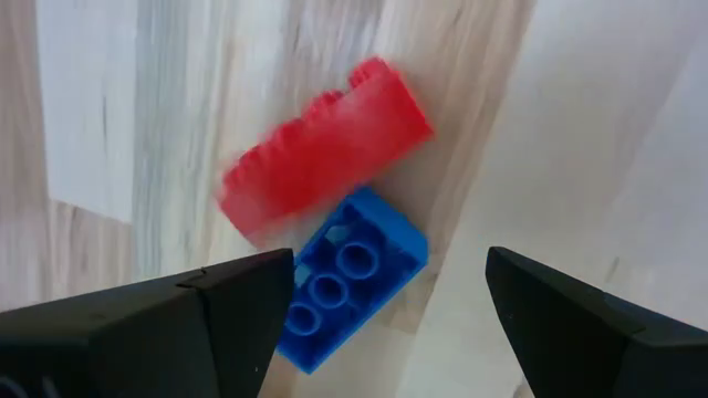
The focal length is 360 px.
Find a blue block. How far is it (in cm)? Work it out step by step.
Location: (349, 278)
Edge pixels: (304, 245), (372, 314)
Size in pixels = sqrt((372 - 304)^2 + (314 - 245)^2) = 97 px
Physical size ≈ 3.4 cm
Depth = focal length * physical size / size in pixels = 360 * 3.4 / 97 = 12.6 cm
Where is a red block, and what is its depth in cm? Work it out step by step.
Location: (326, 149)
Edge pixels: (228, 217), (410, 90)
Size in pixels = sqrt((410 - 228)^2 + (217 - 90)^2) = 222 px
Physical size ≈ 7.1 cm
Depth = focal length * physical size / size in pixels = 360 * 7.1 / 222 = 11.5 cm
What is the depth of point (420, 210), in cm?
13.6
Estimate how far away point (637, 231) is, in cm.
12.4
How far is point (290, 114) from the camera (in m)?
0.136
